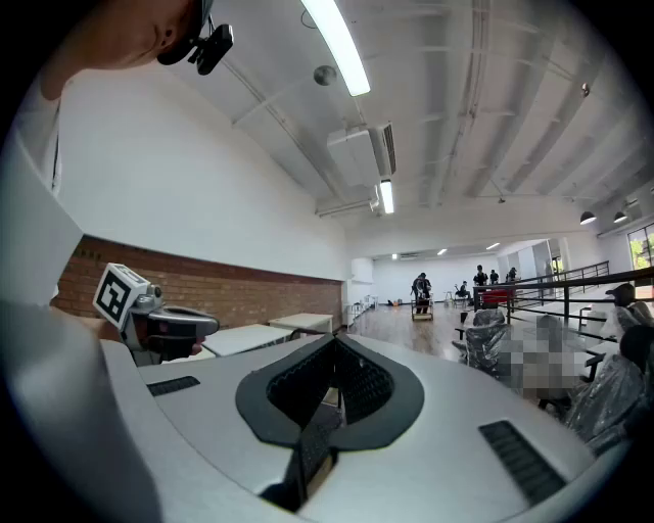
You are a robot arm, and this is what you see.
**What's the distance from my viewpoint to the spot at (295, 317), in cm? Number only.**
220.0

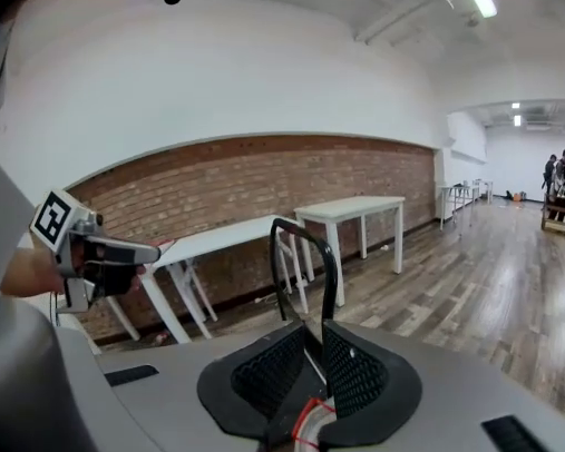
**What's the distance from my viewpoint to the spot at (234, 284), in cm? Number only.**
144.6

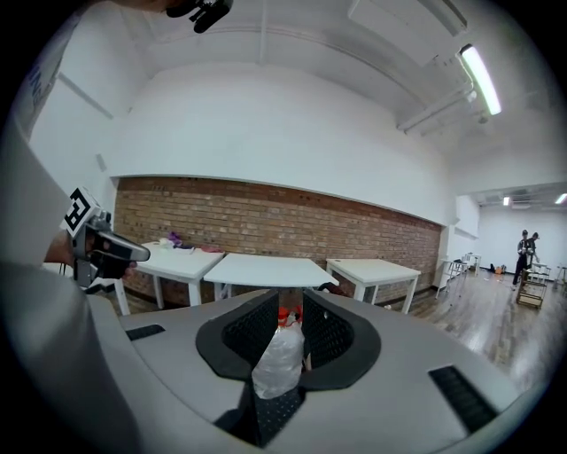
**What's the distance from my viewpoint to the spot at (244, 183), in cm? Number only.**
120.1

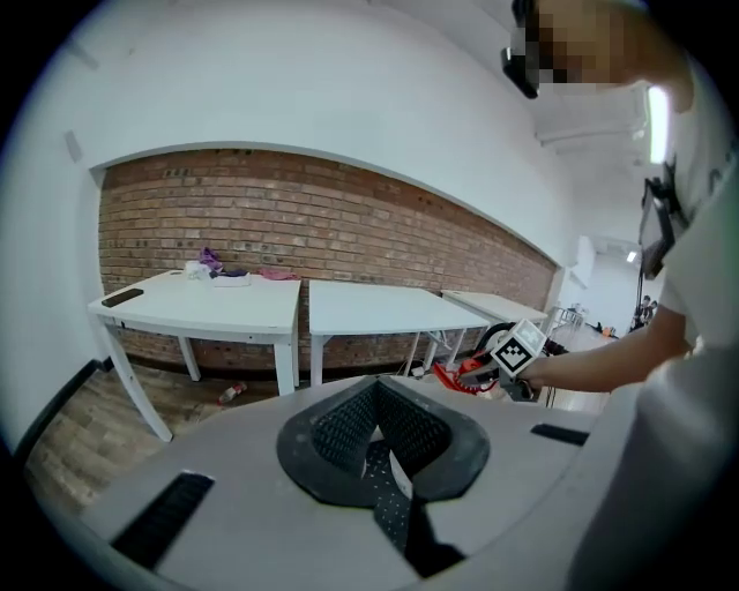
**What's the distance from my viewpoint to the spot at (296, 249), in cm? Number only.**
89.9

